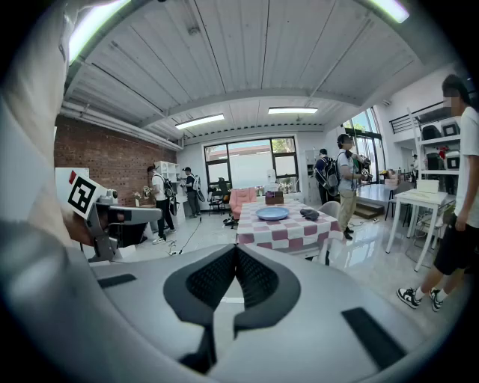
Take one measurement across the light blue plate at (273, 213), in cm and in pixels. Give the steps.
True size ≈ 24.1 cm
Edge pixels: (256, 213), (288, 213)
Apparent size = 288 - 256 = 32 px
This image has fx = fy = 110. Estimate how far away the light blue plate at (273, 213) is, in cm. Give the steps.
Depth = focal length * true size / apparent size = 110 * 24.1 / 32 = 82.8 cm
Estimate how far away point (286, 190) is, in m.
4.210
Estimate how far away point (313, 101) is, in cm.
213.2
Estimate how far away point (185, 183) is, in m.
3.665
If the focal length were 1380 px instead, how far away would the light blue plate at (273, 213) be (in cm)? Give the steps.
Depth = focal length * true size / apparent size = 1380 * 24.1 / 32 = 1039.3 cm
